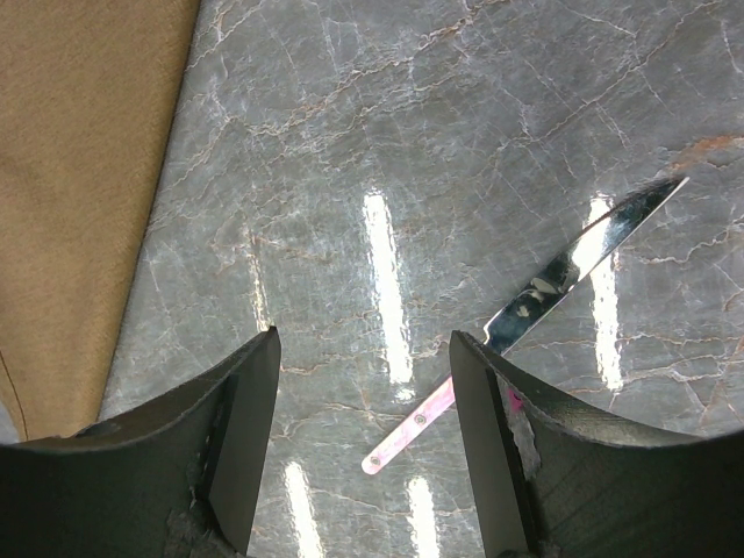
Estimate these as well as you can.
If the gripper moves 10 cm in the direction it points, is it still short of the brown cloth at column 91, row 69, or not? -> yes
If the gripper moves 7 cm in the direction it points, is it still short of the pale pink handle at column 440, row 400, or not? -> no
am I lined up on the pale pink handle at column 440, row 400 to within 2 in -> no
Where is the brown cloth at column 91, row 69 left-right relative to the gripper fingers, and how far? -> 17.7 cm left
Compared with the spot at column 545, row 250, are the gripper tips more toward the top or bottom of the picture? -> bottom
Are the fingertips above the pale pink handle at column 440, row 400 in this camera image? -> yes
